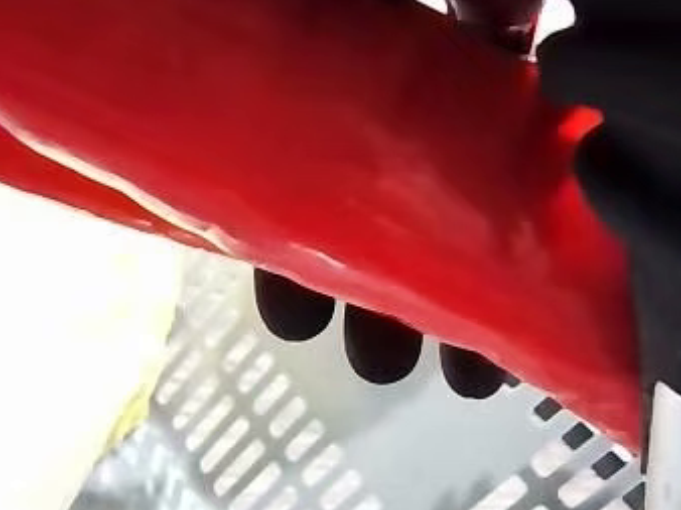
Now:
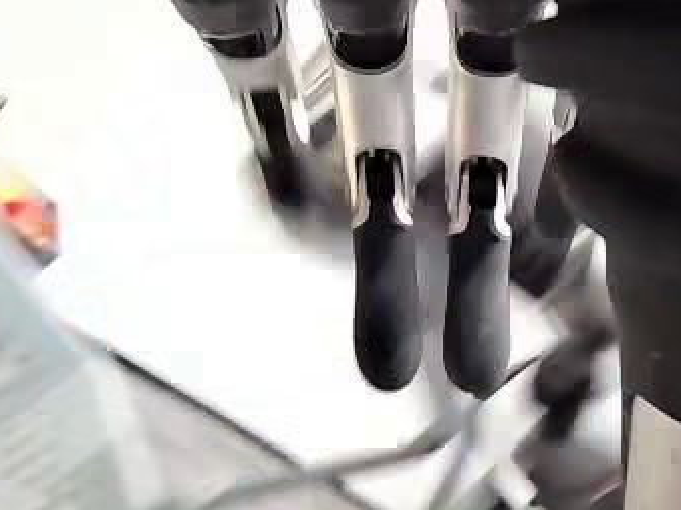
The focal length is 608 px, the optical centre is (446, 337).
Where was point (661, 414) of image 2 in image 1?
on the gripper
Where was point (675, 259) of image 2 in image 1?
on the gripper
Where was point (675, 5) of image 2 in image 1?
on the gripper
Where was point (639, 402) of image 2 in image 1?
on the gripper
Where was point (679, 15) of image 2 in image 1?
on the gripper
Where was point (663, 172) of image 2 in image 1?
on the gripper
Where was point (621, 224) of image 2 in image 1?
on the gripper
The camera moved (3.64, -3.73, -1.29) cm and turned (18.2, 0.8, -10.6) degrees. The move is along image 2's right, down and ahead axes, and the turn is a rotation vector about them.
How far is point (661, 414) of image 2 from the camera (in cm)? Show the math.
Same point in image 1: it moves with the camera, so can't triangulate
Depth by eye ≈ 7.8 cm
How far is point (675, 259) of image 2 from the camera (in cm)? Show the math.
Same point in image 1: it moves with the camera, so can't triangulate
Depth by eye ≈ 6.0 cm
